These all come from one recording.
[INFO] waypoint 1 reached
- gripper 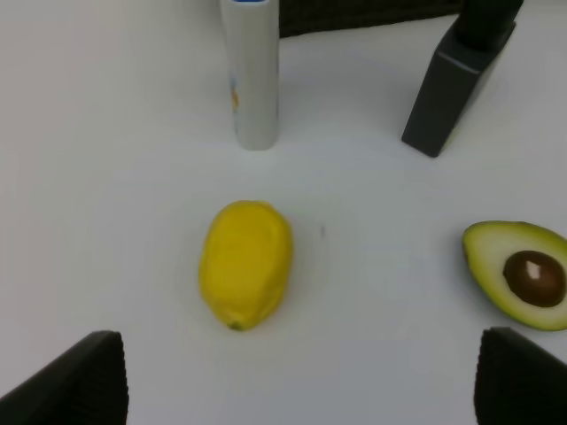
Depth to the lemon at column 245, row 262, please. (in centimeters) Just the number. 32.1
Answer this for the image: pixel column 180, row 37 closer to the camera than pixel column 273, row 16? No.
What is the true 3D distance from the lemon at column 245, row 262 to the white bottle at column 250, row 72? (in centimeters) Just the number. 11.9
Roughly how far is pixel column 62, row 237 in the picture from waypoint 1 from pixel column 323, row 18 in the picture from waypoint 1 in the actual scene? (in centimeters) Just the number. 28.4
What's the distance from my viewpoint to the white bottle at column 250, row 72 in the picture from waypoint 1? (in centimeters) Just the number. 33.8
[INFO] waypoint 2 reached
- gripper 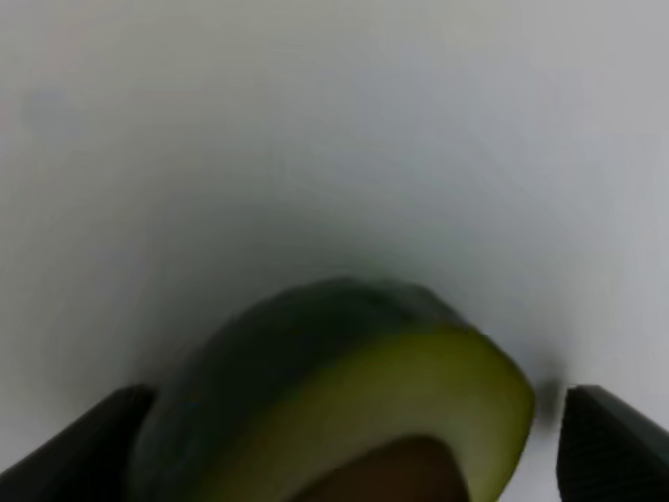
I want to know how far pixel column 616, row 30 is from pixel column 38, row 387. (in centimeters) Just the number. 13.8
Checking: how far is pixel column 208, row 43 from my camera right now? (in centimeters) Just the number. 11.9
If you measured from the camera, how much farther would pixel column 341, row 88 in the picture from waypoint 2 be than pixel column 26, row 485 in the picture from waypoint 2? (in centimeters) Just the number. 3.6
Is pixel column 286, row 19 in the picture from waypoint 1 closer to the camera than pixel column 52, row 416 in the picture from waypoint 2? No.
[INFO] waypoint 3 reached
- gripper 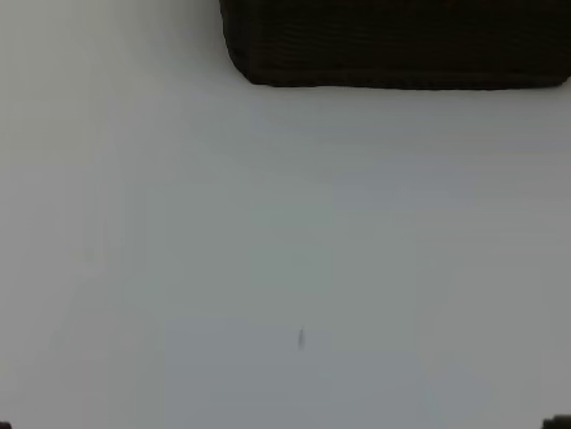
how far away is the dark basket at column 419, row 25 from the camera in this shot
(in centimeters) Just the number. 48.3
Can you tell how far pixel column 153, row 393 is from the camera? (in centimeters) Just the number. 37.7
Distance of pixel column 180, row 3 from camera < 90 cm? Yes.
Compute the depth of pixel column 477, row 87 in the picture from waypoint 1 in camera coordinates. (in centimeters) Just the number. 33.6
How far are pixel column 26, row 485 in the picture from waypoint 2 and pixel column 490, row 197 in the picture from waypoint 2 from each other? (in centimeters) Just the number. 9.6
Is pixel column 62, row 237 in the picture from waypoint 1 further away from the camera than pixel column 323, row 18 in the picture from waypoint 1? No.
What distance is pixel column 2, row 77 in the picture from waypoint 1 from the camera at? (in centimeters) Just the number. 46.4
